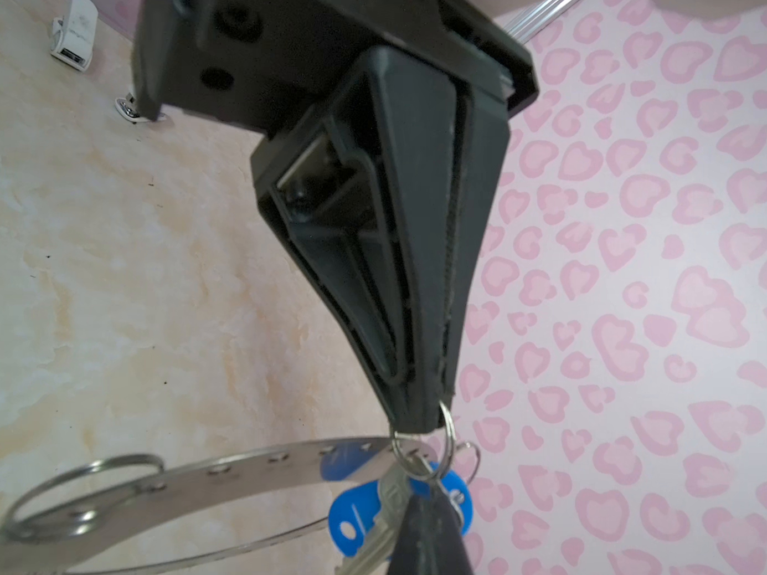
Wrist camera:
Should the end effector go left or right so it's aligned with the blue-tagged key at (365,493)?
Left
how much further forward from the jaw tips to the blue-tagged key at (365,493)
14 mm
